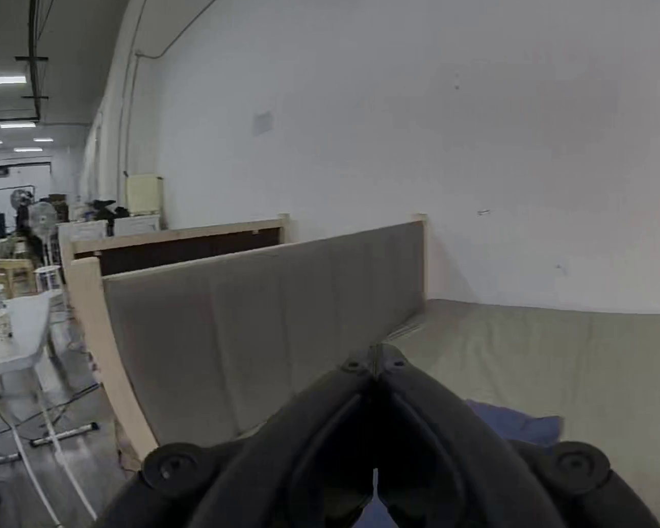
I want to know how far pixel (x=327, y=122) is from the camera. (in meters) approximately 1.46 meters
At what distance from the camera does pixel (x=257, y=324) appear? (in meters) approximately 0.55 meters
In terms of distance from the camera, does pixel (x=321, y=268) exceed pixel (x=272, y=201)? no
Looking at this photo, what's the depth of pixel (x=249, y=75)? (in meters) approximately 1.84 meters
what depth is pixel (x=210, y=291) at
(in meters) approximately 0.47 meters
Please tell me the depth of pixel (x=286, y=38) as seen from the camera. (in meters) approximately 1.55 meters
